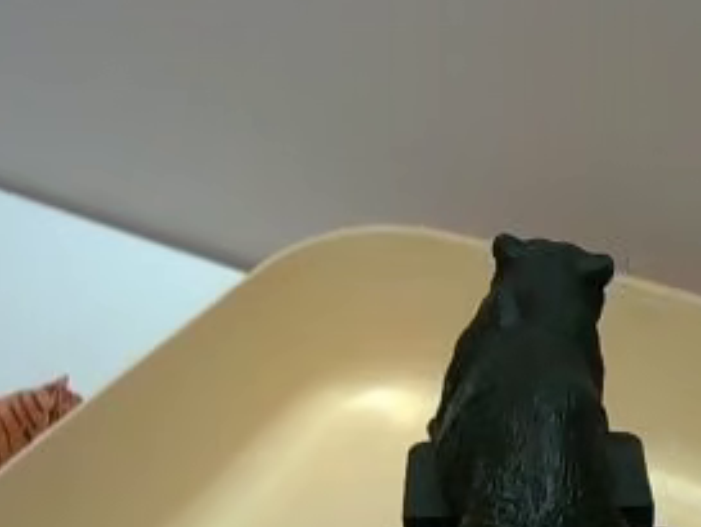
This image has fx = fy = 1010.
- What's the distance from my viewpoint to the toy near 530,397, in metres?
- approximately 0.153 metres
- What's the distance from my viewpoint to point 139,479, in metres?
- approximately 0.367 metres
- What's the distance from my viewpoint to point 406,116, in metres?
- approximately 0.412 metres
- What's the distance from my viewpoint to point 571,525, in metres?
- approximately 0.142 metres
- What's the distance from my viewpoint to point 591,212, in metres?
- approximately 0.382 metres
